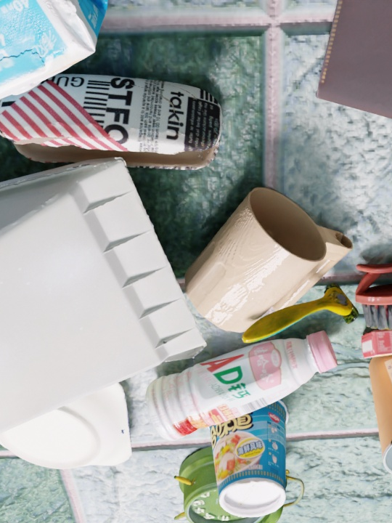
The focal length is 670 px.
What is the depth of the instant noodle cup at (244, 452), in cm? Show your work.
Edges: (253, 411), (252, 517)
Actual span parallel to the image plane ≈ 11.8 cm
Span in the image = sqrt((253 - 252)^2 + (517 - 411)^2) = 106 px
Depth = focal length * actual span / span in the image = 670 * 11.8 / 106 = 74.6 cm
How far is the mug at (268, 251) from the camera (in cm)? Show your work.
Edges: (306, 211), (214, 326)
Actual span parallel to the image plane ≈ 13.1 cm
Span in the image = sqrt((306 - 214)^2 + (326 - 211)^2) = 147 px
Depth = focal length * actual span / span in the image = 670 * 13.1 / 147 = 59.7 cm
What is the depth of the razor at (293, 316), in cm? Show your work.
Edges: (241, 336), (358, 311)
Actual span parallel to the image plane ≈ 10.9 cm
Span in the image = sqrt((358 - 241)^2 + (336 - 311)^2) = 120 px
Depth = focal length * actual span / span in the image = 670 * 10.9 / 120 = 60.9 cm
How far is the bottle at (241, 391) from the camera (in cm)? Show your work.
Edges: (154, 413), (333, 349)
Actual span parallel to the image plane ≈ 19.8 cm
Span in the image = sqrt((333 - 154)^2 + (413 - 349)^2) = 190 px
Depth = focal length * actual span / span in the image = 670 * 19.8 / 190 = 69.8 cm
